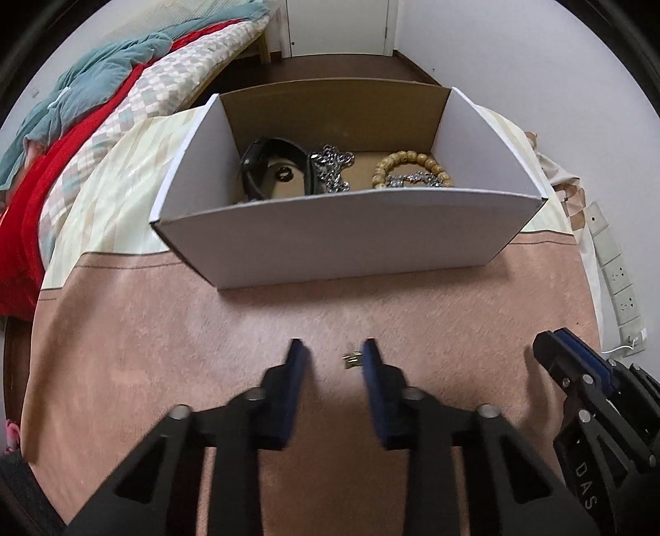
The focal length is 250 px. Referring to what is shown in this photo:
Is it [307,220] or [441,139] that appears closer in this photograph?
[307,220]

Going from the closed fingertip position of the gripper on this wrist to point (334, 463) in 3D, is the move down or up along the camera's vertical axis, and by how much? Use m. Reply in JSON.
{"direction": "down", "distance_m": 0.058}

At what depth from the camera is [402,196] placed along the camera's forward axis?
85 millimetres

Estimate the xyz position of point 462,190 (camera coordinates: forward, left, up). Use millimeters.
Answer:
(84, -50, 34)

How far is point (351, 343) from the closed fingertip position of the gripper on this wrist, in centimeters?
1.0

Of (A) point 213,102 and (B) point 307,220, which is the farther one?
(A) point 213,102

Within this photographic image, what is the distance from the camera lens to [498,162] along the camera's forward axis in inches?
4.53

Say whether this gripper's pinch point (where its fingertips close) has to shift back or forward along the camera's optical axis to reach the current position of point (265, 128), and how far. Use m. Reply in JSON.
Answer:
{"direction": "forward", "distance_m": 0.032}

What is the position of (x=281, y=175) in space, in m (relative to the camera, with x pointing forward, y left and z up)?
(0.179, 0.039, 0.080)

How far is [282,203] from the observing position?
0.271 feet

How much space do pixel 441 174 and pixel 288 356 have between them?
0.17 metres

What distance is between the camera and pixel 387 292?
0.467 ft

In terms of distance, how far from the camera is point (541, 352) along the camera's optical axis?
0.346ft

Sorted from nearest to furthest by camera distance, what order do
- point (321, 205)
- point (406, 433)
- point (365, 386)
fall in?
point (406, 433) → point (321, 205) → point (365, 386)

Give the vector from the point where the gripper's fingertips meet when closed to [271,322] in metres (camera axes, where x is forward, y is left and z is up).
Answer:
(0.005, 0.033, 0.011)

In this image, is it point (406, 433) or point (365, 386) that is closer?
point (406, 433)

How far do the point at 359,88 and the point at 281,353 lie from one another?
18.0 cm

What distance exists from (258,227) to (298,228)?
0.052ft

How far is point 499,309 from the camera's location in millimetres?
137

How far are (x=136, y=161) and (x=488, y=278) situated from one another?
0.36 metres

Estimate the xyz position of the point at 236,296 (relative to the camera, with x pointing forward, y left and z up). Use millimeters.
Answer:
(141, 57, -10)

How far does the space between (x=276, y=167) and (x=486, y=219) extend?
15.4cm

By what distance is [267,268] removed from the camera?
0.410ft

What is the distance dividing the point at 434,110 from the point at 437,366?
0.608 ft

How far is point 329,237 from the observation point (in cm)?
10.6

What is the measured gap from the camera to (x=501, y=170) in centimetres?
11.3

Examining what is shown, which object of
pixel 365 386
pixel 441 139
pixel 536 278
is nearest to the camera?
pixel 365 386
